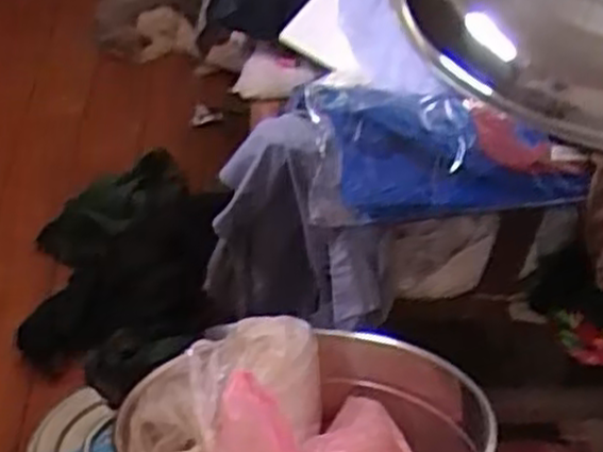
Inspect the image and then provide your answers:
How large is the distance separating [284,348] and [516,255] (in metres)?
0.47

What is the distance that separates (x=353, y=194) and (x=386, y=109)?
109mm

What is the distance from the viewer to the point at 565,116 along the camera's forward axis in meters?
1.09

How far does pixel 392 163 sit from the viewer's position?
1.03 m

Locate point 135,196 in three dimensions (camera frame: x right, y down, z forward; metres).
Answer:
(-0.365, -0.065, 1.860)

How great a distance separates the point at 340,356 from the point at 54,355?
39.74 inches

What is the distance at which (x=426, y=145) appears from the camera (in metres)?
1.02

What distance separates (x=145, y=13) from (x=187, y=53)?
237 mm

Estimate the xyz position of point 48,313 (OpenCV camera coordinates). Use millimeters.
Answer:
(-542, 187, 1808)

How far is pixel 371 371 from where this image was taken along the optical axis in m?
0.97

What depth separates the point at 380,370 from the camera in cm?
96.7

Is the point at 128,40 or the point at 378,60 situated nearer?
the point at 378,60

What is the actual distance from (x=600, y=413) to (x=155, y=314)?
0.83m

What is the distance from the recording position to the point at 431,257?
47.75 inches

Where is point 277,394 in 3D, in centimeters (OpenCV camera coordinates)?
(-2.4, 16.8, 84.7)

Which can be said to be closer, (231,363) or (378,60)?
(231,363)

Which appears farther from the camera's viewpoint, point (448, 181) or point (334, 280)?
point (334, 280)

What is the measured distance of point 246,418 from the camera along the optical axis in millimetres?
830

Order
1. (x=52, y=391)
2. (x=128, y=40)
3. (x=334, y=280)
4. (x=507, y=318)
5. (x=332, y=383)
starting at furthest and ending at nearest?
(x=128, y=40) → (x=52, y=391) → (x=507, y=318) → (x=334, y=280) → (x=332, y=383)

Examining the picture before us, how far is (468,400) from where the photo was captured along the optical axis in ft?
2.70

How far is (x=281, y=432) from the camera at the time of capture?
0.84 metres

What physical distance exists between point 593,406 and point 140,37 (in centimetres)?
173.5

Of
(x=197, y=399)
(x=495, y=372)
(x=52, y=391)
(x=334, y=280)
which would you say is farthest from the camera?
(x=52, y=391)
